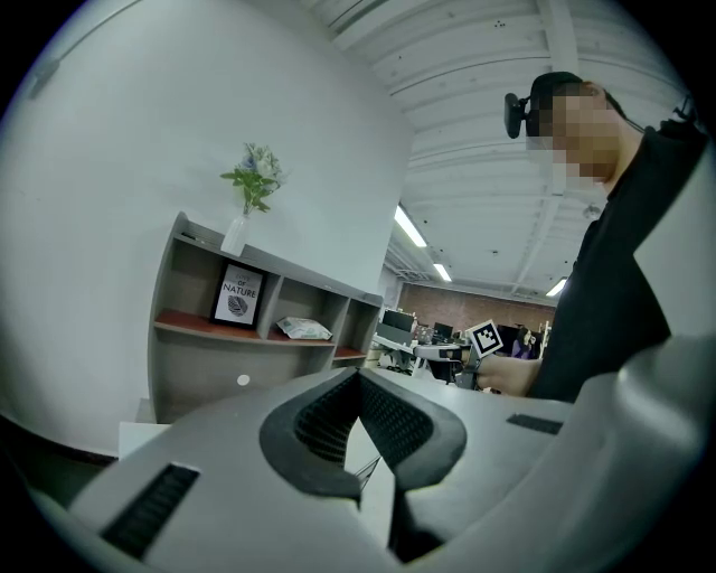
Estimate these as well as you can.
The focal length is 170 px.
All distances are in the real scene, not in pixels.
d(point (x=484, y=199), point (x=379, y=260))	1.79 m.
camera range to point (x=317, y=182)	0.65 m.
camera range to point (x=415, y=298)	4.99 m.
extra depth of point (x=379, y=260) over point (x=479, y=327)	0.74 m.
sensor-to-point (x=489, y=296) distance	3.97 m.
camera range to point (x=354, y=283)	0.91 m.
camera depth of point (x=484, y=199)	1.64 m.
